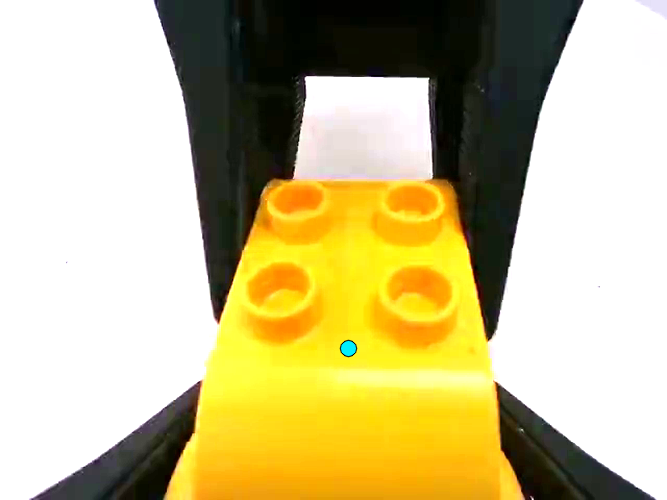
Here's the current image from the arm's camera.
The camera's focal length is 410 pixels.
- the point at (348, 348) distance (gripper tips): 2 inches
